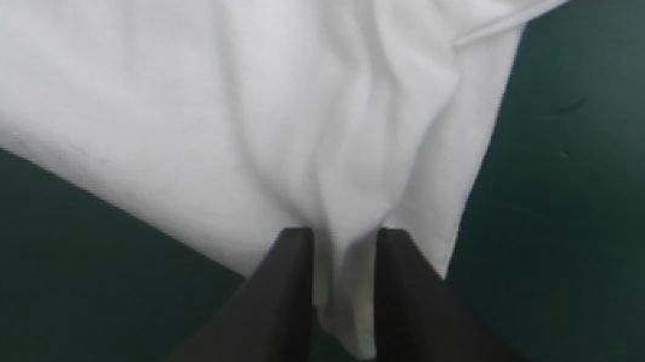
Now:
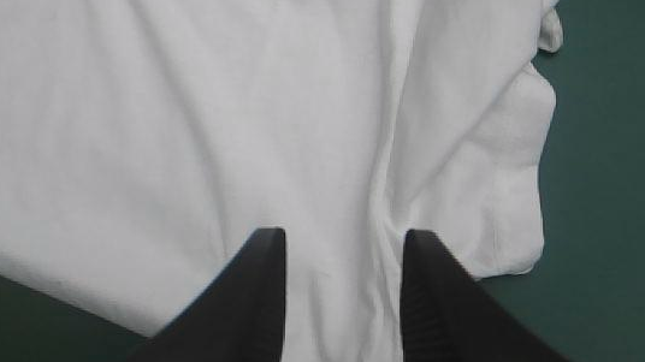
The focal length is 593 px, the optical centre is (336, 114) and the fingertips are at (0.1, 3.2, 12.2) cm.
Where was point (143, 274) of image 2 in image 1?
out of view
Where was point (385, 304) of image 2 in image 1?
[371, 57]
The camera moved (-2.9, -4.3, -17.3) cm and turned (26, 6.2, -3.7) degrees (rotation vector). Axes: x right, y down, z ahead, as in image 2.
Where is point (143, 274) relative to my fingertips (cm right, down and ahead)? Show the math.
In image 1: out of view, so can't triangulate
Estimated depth ≈ 31.6 cm
Right of the camera = (x - centre x) · depth / focal length = (143 - 336) · 31.6 / 593 = -10.3 cm
Down from the camera = (y - centre y) · depth / focal length = (274 - 114) · 31.6 / 593 = 8.5 cm
Offset = (right, down, depth) - fingertips = (-10.3, 8.5, 31.6) - (0.1, 3.2, 12.2) = (-10.4, 5.3, 19.4) cm
Would closing now pinch that exact spot? no
